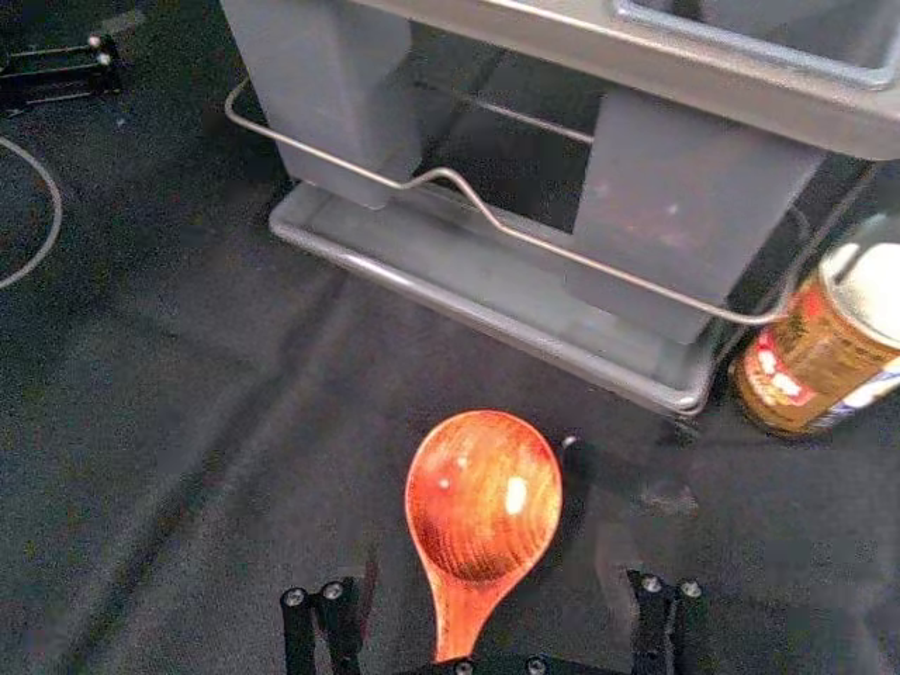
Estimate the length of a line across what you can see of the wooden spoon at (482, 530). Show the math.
Real size ≈ 5.7 cm
Opposite edges: (414, 544), (558, 515)
Size in pixels = √((558 − 414)² + (544 − 515)²) = 147 px
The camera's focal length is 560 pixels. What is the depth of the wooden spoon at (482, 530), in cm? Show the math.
Depth = focal length × real size ÷ size in pixels = 560 × 5.7 ÷ 147 = 21.7 cm
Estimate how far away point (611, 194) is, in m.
0.187
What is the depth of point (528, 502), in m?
0.219
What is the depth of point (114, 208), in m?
0.337
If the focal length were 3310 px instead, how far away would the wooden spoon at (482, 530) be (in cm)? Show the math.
Depth = focal length × real size ÷ size in pixels = 3310 × 5.7 ÷ 147 = 128.3 cm
